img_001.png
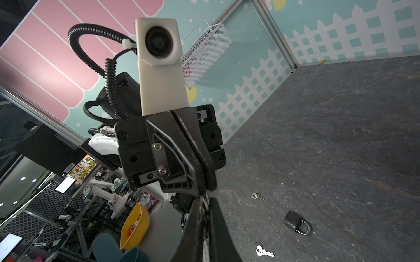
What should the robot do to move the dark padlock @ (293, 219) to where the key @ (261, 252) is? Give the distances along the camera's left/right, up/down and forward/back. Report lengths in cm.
left 6.7 cm, down 8.0 cm, forward 1.4 cm

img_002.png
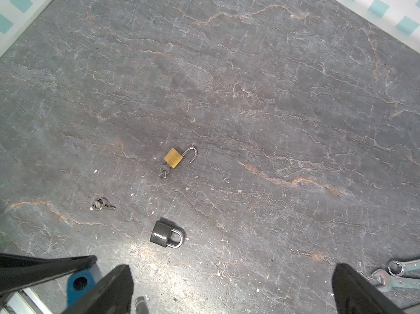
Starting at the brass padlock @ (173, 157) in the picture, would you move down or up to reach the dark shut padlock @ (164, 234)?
down

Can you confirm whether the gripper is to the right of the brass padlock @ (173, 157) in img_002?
yes

